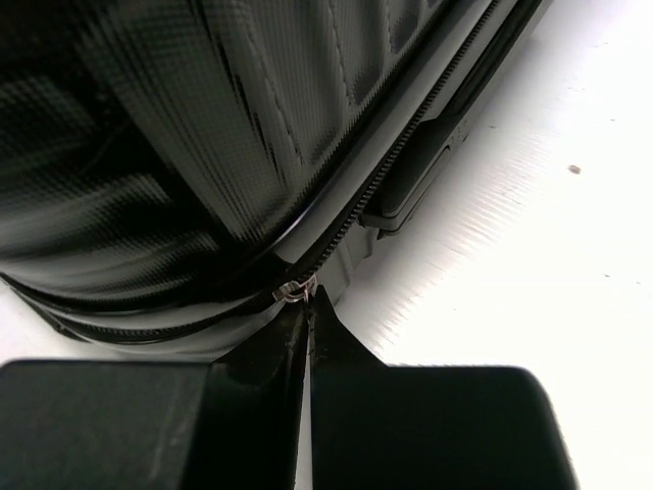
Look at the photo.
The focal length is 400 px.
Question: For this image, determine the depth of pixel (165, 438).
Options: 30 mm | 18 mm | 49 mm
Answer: 30 mm

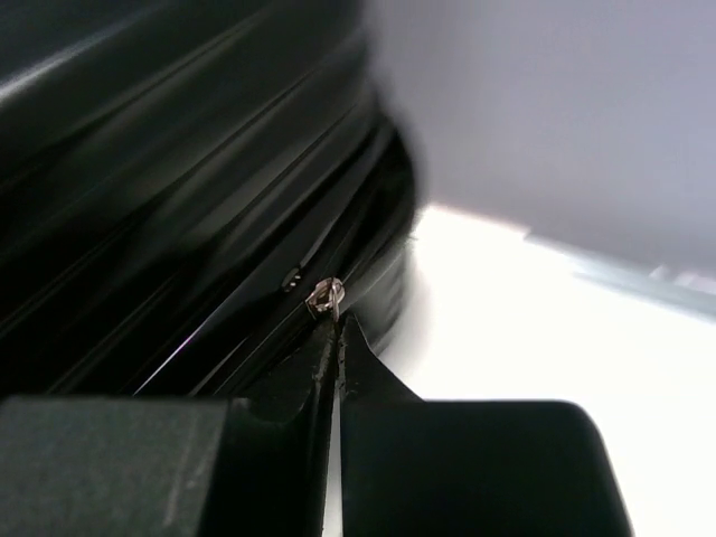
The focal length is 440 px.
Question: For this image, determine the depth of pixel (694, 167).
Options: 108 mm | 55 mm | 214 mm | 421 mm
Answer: 214 mm

